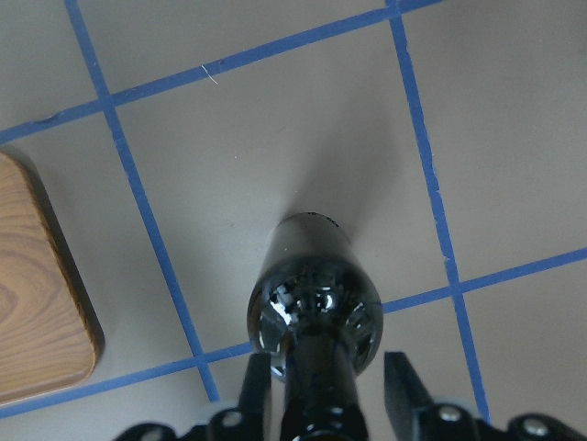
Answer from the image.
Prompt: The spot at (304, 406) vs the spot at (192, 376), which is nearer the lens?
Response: spot at (304, 406)

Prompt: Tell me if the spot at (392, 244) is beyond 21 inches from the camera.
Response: Nope.

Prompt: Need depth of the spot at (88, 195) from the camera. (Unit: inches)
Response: 14.4

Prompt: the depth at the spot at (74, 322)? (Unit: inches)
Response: 15.2

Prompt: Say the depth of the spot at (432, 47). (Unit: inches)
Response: 13.4

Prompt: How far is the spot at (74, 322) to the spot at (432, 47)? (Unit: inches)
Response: 15.3

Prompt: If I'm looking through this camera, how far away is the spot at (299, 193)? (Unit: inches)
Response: 14.3

